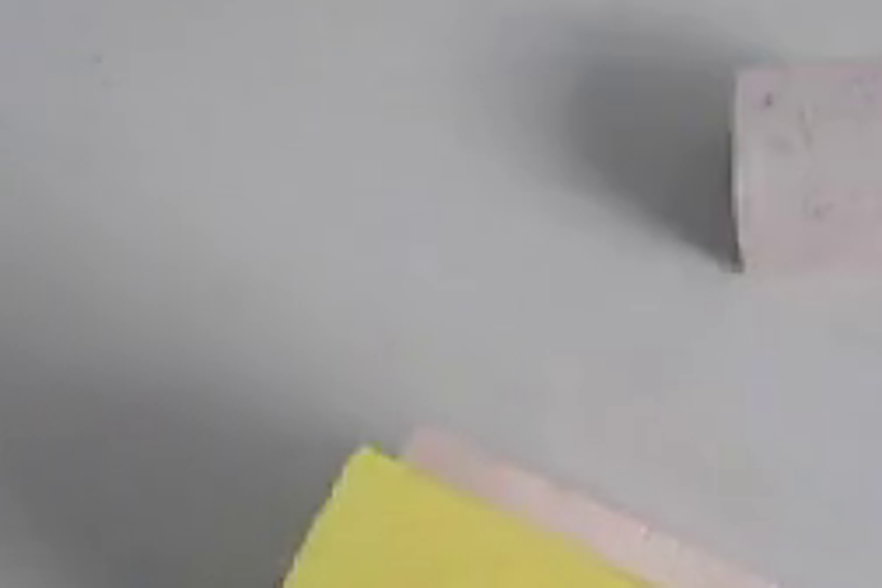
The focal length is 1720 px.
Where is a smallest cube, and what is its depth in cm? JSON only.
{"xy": [831, 127], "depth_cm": 38.9}
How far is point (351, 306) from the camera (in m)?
0.45
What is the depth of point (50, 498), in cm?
45.8
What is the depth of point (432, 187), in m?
0.45
